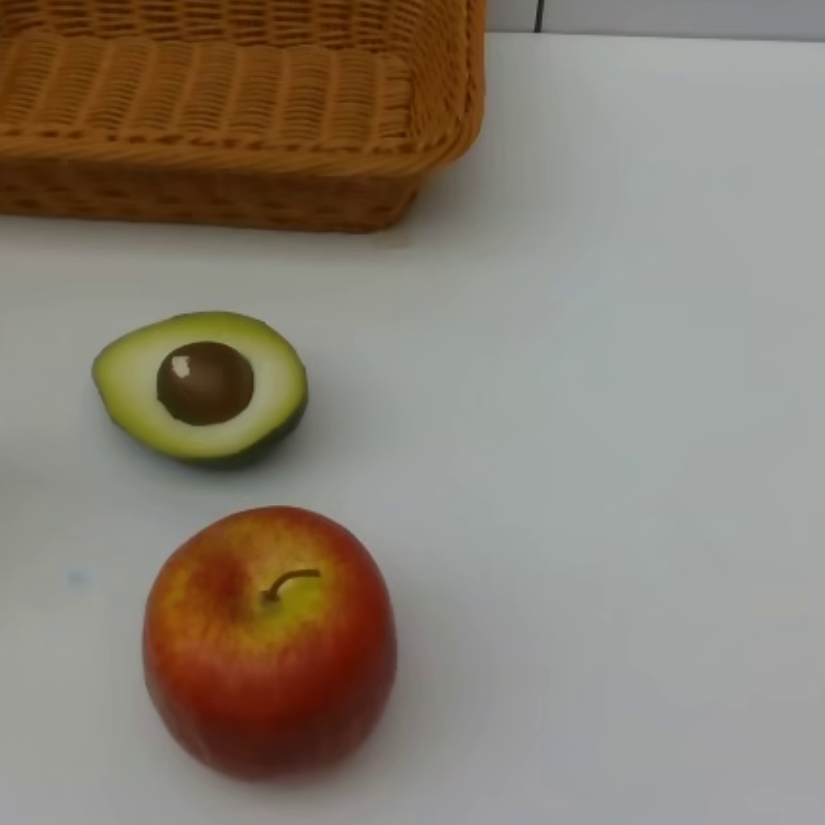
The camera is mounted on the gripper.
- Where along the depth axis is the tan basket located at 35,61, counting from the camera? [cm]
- 62.2 cm
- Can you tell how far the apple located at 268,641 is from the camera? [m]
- 0.334 m
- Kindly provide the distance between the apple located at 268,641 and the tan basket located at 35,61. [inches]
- 15.9 in
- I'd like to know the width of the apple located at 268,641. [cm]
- 7.5 cm
